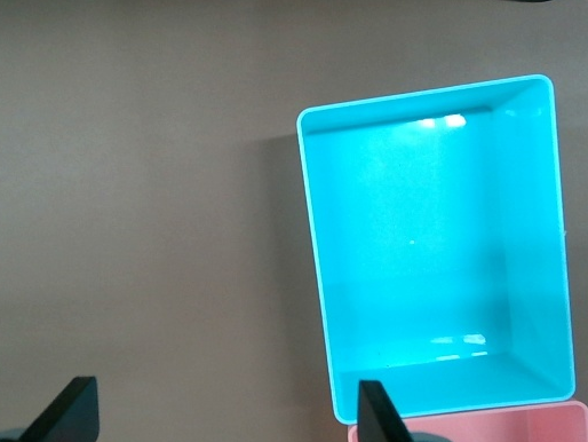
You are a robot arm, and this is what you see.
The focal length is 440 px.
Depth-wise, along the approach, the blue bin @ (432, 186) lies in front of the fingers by 359mm.
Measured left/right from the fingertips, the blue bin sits 214mm to the right.
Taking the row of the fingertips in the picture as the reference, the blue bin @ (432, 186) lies above it.
